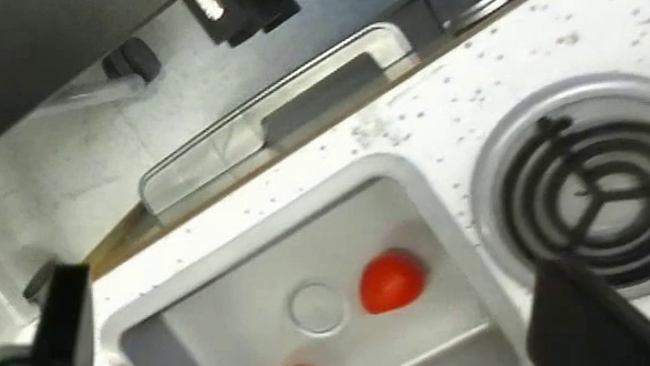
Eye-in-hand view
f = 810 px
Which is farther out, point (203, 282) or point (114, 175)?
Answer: Point (114, 175)
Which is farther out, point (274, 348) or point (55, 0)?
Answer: Point (274, 348)
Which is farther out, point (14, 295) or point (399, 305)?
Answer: Point (14, 295)
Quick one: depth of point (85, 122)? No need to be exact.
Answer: 1101 millimeters
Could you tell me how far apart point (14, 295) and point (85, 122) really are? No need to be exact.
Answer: 337 millimeters
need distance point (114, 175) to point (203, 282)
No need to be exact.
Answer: 646 millimeters
